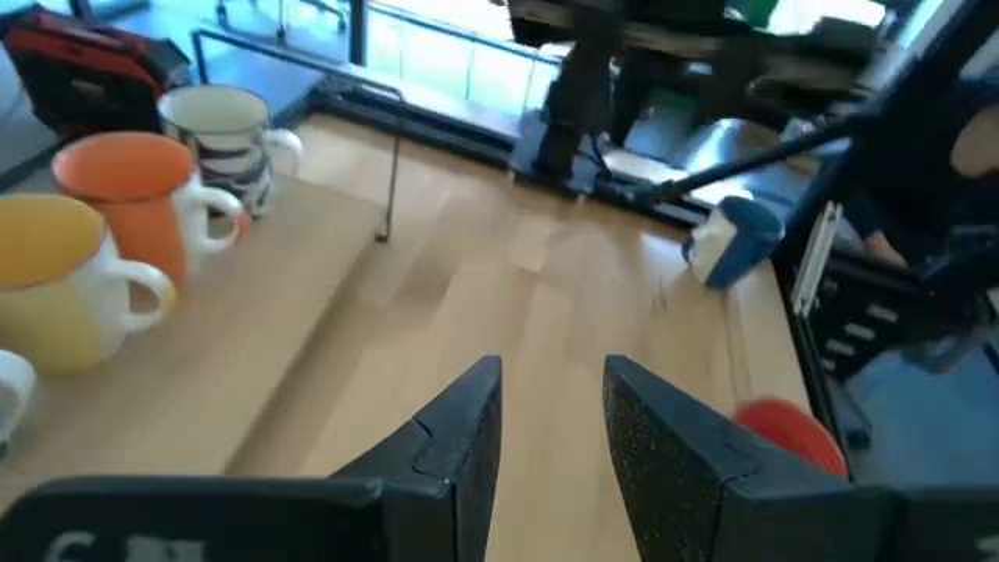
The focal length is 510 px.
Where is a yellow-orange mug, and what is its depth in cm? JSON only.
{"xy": [67, 317], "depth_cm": 31.0}
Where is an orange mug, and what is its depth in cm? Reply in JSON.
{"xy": [122, 170], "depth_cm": 37.7}
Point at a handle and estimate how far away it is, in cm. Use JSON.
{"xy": [136, 272], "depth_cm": 32.4}
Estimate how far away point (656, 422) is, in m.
0.076
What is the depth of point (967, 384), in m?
2.028
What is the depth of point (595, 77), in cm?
61.8
